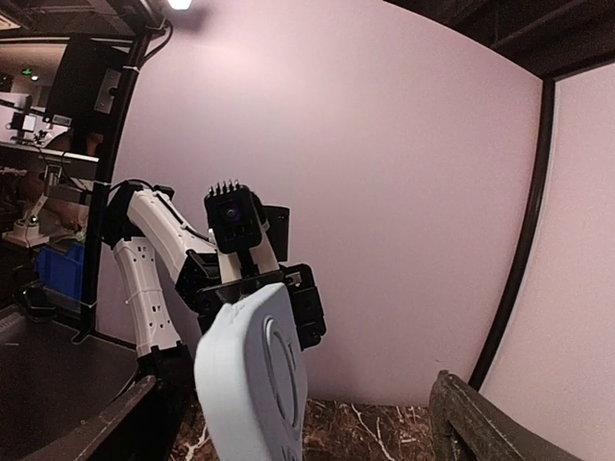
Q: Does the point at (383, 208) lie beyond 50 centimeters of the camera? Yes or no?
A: yes
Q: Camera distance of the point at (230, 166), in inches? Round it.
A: I'd estimate 26 inches.
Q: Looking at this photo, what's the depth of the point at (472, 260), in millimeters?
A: 732 millimeters from the camera.
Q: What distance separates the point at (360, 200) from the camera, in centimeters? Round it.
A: Approximately 68 centimeters.
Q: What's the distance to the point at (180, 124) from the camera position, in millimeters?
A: Approximately 626 millimeters.
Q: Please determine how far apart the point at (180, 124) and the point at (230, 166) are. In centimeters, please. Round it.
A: Close to 14 centimeters.
